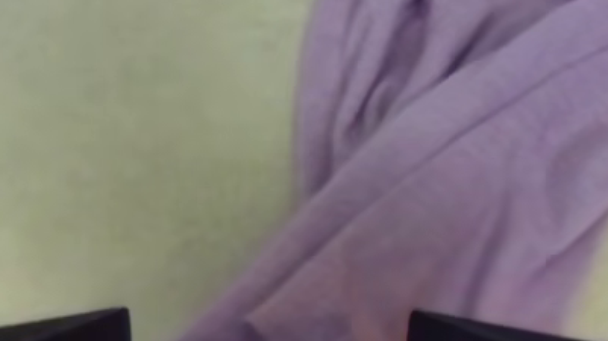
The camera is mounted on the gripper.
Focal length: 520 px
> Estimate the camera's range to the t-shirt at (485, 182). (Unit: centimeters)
approx. 16.2 centimetres
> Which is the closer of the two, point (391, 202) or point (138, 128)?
point (391, 202)
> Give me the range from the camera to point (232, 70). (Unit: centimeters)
approx. 20.3 centimetres
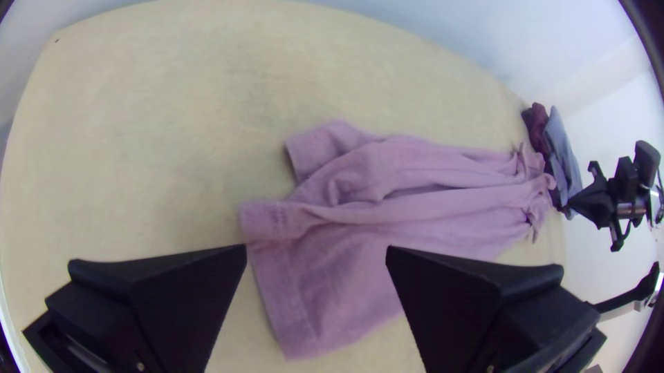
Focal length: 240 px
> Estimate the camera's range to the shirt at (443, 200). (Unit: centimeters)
approx. 21.1 centimetres
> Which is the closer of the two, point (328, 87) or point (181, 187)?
point (181, 187)
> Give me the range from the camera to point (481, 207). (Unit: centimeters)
approx. 24.0 centimetres
